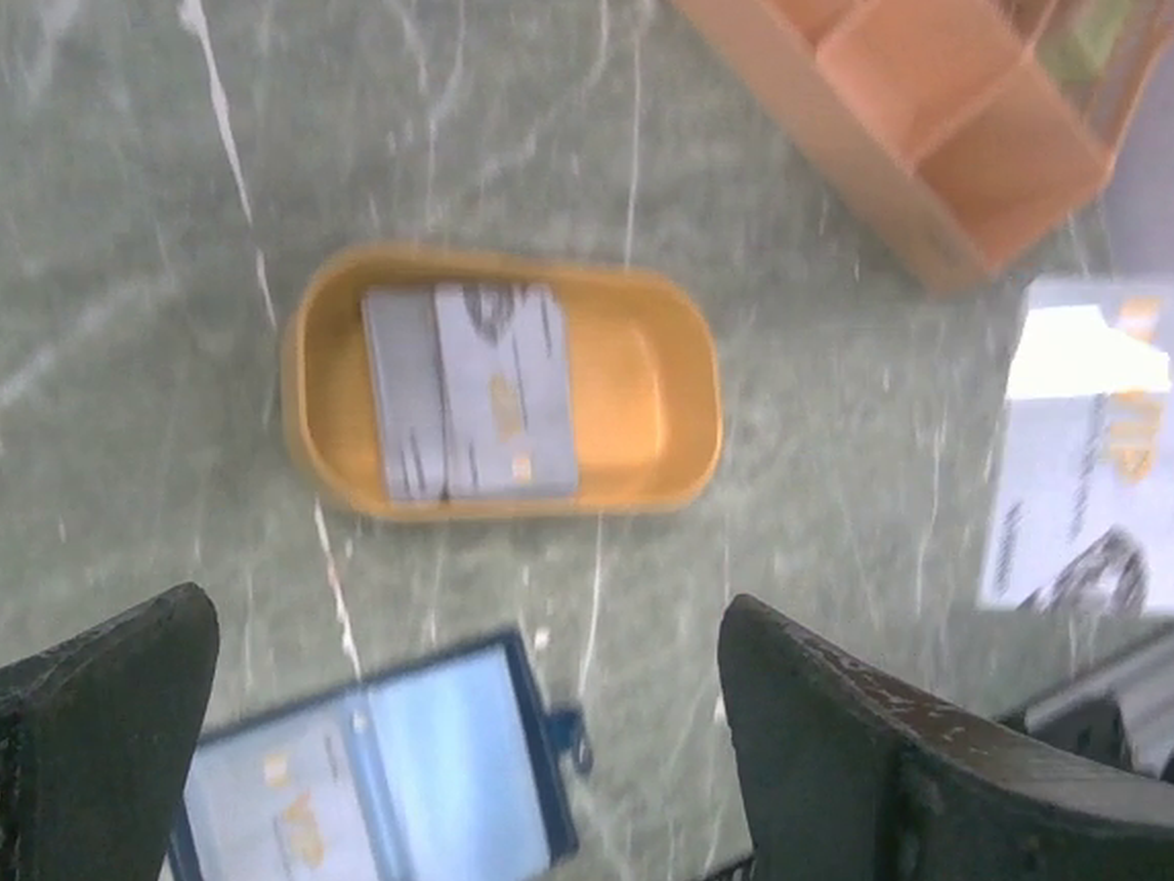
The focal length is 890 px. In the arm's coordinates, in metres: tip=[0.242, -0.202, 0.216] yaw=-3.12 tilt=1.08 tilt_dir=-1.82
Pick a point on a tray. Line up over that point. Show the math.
Tray: at (646, 380)
Spot straight below the gripper: (231, 604)
Offset right in the picture ~ 0.185 m
Offset up in the picture ~ 0.109 m
Picture right, in the arm's axes = (cos(yaw), sin(yaw)) = (cos(-3.12), sin(-3.12)) = (-1.000, -0.022)
Picture up, in the arm's axes = (-sin(yaw), cos(yaw)) = (0.022, -1.000)
Move = offset right * picture right + offset up * picture up = 0.185 * (-1.000, -0.022) + 0.109 * (0.022, -1.000) = (-0.183, -0.113) m
Target = tip + move = (0.242, -0.202) + (-0.183, -0.113) = (0.059, -0.315) m
Length of the move = sqrt((-0.183)**2 + (-0.113)**2) = 0.215 m
Already lined up (within 0.02 m)? 0.215 >= 0.02, so no
